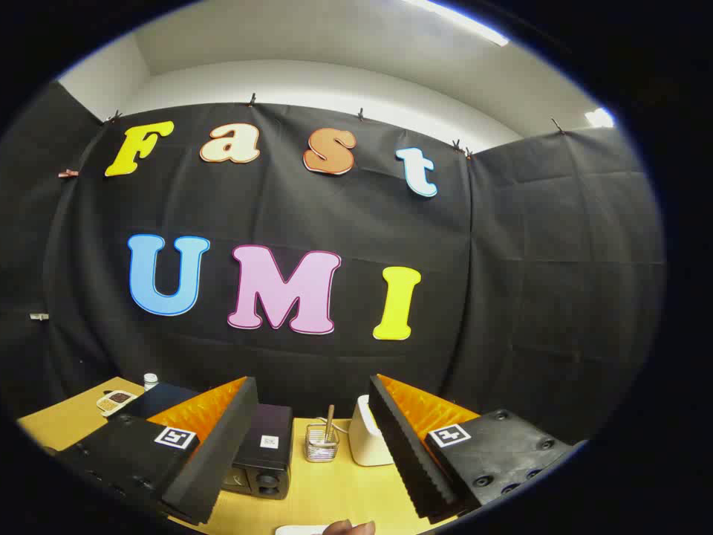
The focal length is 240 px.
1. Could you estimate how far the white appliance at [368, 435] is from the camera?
Estimated at 40.4 centimetres.
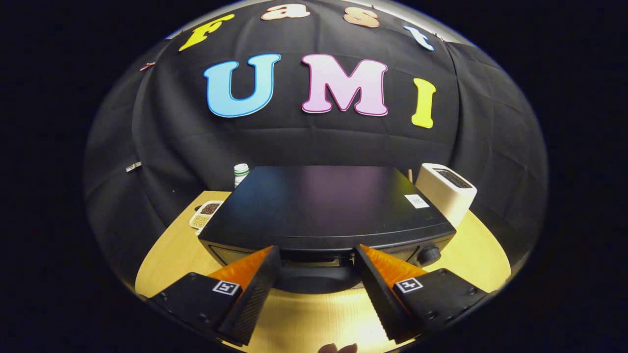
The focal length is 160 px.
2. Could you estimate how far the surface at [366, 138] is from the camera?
Estimated at 62.5 centimetres.
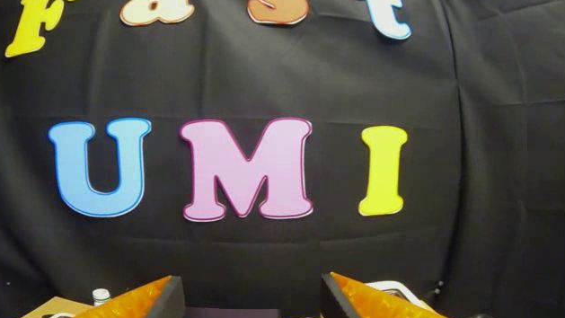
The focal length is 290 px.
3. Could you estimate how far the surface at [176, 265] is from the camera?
Estimated at 73.8 centimetres.
